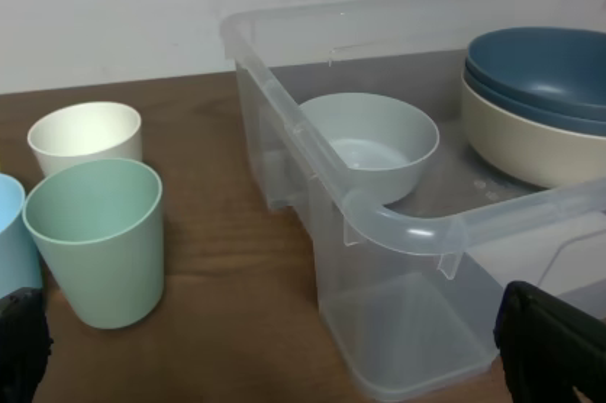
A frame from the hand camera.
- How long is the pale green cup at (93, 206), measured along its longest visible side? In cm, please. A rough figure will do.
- 10 cm
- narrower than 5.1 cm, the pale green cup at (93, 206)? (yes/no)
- no
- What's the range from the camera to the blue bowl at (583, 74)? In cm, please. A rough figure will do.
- 42 cm
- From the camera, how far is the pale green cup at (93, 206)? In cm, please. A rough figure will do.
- 31 cm
